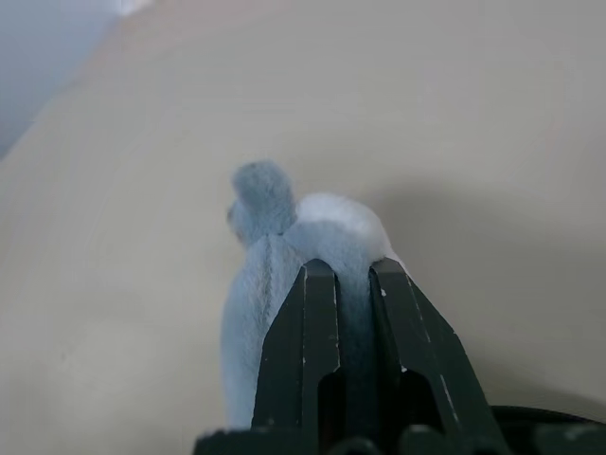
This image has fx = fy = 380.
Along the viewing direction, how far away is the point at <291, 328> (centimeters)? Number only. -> 6.9
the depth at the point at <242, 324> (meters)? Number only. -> 0.097
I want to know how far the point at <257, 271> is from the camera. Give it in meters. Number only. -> 0.098
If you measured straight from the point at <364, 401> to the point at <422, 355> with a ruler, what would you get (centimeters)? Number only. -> 1.9
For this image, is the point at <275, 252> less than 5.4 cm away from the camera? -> No.
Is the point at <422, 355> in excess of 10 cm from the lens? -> No.
